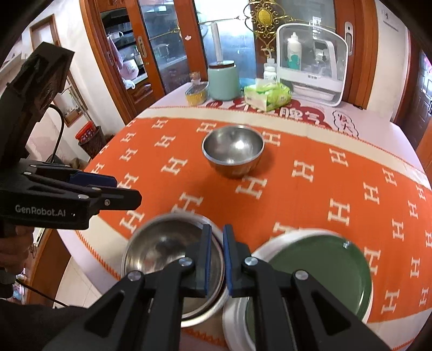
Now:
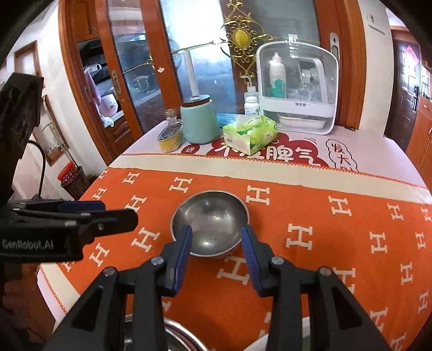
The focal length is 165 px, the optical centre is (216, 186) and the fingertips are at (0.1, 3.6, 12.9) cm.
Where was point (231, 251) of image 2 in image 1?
[249, 164]
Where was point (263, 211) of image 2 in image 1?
[274, 149]
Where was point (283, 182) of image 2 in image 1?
[292, 132]
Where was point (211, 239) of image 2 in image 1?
[232, 159]
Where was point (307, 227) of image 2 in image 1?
[309, 165]
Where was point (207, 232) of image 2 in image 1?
[230, 153]
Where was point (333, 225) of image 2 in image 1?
[331, 168]
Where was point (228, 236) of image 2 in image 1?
[246, 157]
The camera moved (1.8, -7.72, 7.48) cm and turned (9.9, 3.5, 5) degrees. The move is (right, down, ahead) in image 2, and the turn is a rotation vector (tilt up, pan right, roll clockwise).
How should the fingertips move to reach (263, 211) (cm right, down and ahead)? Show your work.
In image 1: (274, 149)
Lens distortion: too large to triangulate
Depth by eye ≈ 29.4 cm
Right of the camera ≈ 8.6 cm
Down from the camera ≈ 4.6 cm
Offset = (right, down, depth) - fingertips = (8.6, 4.6, 29.4) - (0.1, 3.6, 12.9) = (8.5, 1.0, 16.5) cm
Between the fingers? no
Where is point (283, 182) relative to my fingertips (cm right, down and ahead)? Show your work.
In image 1: (292, 132)
Lens distortion: too large to triangulate
Depth by eye ≈ 33.8 cm
Right of the camera ≈ 14.6 cm
Down from the camera ≈ -0.9 cm
Offset = (right, down, depth) - fingertips = (14.6, -0.9, 33.8) - (0.1, 3.6, 12.9) = (14.5, -4.5, 20.9) cm
Between the fingers? no
